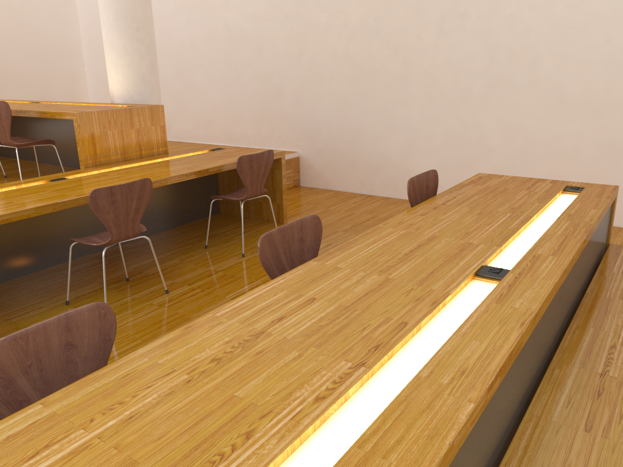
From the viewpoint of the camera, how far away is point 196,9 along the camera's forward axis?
6.11 metres

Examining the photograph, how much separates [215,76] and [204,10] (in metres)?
0.72

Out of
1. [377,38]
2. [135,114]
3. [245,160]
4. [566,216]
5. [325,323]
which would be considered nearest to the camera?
[325,323]

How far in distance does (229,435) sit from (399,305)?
68 cm

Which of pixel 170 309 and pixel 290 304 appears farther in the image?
pixel 170 309

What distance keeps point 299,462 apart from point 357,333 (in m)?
0.46

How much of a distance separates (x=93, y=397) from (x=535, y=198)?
226 centimetres

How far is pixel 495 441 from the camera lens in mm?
1338

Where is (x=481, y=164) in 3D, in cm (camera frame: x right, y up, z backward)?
(149, 60, -472)

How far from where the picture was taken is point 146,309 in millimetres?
2952

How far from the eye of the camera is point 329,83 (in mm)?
5379

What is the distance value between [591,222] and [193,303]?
203cm

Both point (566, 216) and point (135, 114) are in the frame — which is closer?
point (566, 216)

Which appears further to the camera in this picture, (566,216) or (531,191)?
(531,191)

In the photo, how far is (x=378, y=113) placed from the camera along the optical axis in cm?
516

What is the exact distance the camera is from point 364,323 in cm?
142

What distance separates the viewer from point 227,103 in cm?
620

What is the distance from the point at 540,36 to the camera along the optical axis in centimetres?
420

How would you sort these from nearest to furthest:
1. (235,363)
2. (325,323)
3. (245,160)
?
1. (235,363)
2. (325,323)
3. (245,160)

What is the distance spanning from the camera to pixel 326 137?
556 centimetres

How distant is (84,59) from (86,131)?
14.5 ft

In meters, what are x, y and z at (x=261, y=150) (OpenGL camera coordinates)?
(-0.40, 0.67, -4.38)

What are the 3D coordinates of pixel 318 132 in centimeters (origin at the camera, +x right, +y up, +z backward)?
(7, 105, -560)
